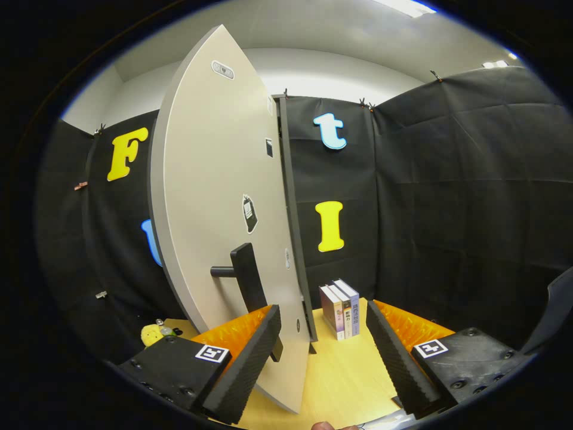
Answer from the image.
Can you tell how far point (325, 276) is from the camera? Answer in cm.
101.9 cm.
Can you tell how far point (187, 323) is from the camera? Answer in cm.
74.0 cm.
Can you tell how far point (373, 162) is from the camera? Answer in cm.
100.8 cm.
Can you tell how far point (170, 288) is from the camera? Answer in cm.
76.2 cm.
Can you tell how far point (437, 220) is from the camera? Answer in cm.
69.0 cm.
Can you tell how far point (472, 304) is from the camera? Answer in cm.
46.7 cm.
